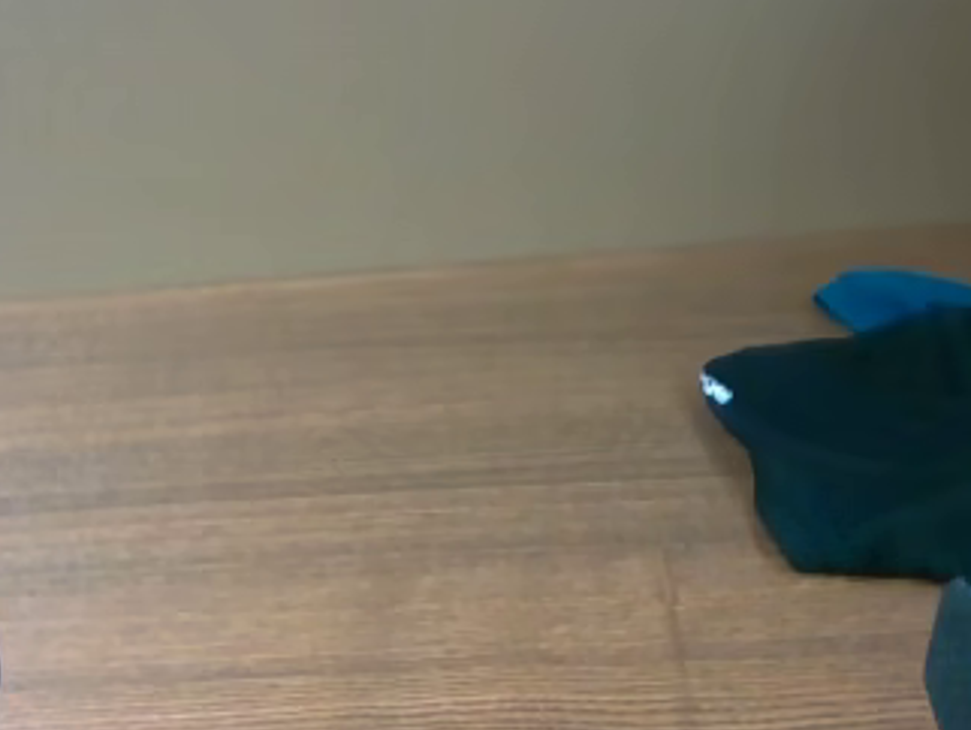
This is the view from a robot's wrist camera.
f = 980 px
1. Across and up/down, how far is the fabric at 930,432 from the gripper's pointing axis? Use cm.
right 18.1 centimeters; down 15.5 centimeters
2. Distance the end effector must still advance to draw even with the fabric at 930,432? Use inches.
10.4 inches
